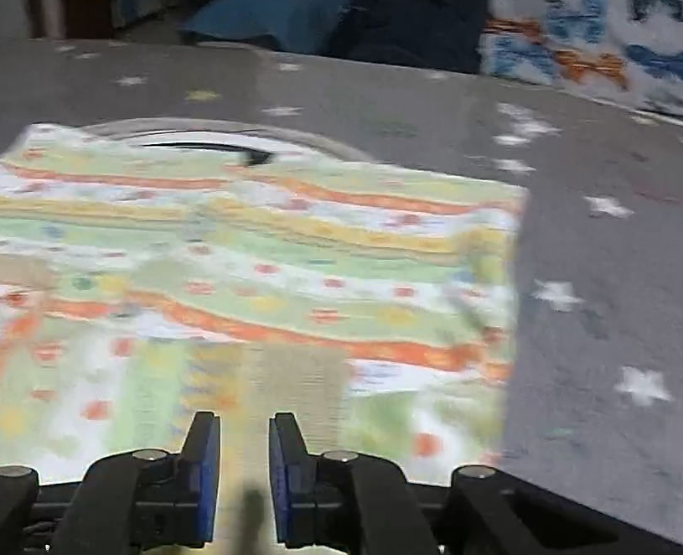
How far back from the lens is the point at (225, 534)?
(A) 7 inches
(B) 13 inches
(A) 7 inches

Would you say the point at (112, 100) sits under 10 inches away from the camera?
(A) No
(B) Yes
(A) No

Estimate the distance between the camera and the point at (245, 533).
(A) 4 inches
(B) 7 inches
(B) 7 inches

which one closer to camera, the point at (9, 407) or the point at (358, 495)?
(A) the point at (9, 407)
(B) the point at (358, 495)
(B) the point at (358, 495)

Less than 20 inches from the camera: is that where the point at (551, 450) is?
(A) Yes
(B) No
(A) Yes

At what distance from the camera does the point at (621, 438) appear?
(A) 9 inches
(B) 17 inches
(C) 5 inches
(D) 33 inches
(A) 9 inches

